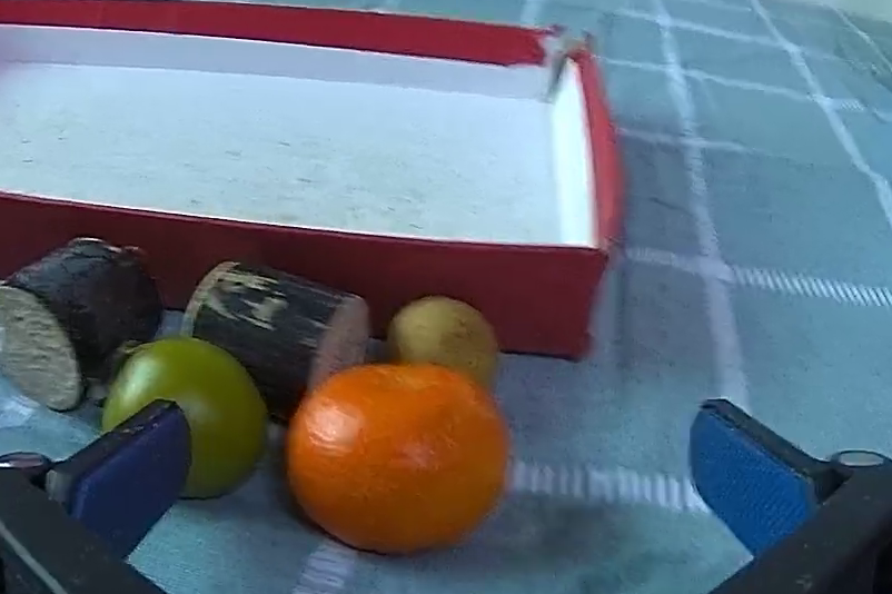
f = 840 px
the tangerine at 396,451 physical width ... 4.3cm
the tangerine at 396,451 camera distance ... 14.9cm
